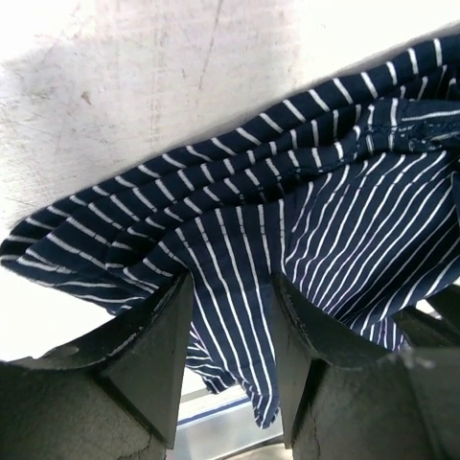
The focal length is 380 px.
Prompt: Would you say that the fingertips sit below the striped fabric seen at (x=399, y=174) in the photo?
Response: yes

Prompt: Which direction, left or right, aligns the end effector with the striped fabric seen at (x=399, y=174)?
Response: right

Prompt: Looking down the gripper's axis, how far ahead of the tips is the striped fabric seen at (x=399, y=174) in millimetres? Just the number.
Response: 16

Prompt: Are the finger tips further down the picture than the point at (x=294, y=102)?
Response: yes

